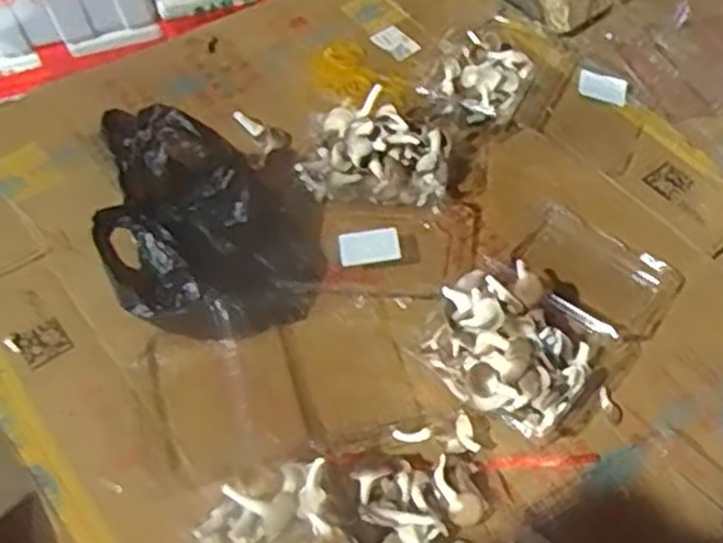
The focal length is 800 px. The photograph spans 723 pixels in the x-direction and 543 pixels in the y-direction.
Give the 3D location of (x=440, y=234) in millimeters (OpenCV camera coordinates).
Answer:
(87, -40, 882)

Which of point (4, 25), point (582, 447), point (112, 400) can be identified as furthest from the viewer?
point (4, 25)

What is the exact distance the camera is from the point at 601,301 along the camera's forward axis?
805 millimetres

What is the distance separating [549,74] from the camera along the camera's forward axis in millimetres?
994

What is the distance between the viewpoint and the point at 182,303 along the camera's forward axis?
0.784 meters

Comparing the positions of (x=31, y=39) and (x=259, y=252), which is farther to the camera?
(x=31, y=39)

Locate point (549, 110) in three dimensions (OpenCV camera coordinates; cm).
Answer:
(23.0, -19.6, 97.2)

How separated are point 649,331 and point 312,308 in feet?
1.122

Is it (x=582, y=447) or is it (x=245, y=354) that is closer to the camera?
(x=582, y=447)

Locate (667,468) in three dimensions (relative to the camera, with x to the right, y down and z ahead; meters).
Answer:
(0.276, 0.178, 0.683)

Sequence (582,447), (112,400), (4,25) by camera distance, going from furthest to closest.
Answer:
1. (4,25)
2. (112,400)
3. (582,447)

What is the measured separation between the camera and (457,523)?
2.190ft

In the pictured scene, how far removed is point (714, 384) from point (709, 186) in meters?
0.264

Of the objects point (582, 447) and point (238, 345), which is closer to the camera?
point (582, 447)

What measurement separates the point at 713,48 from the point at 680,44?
44 mm

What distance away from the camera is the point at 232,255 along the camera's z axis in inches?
32.70

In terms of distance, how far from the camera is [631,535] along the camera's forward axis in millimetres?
649

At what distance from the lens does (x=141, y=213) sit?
822 millimetres

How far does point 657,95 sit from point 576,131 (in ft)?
0.401

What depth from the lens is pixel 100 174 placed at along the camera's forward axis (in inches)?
37.67

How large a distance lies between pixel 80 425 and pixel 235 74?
1.617 ft

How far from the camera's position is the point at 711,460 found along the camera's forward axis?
68.4 centimetres

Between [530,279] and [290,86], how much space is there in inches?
18.31
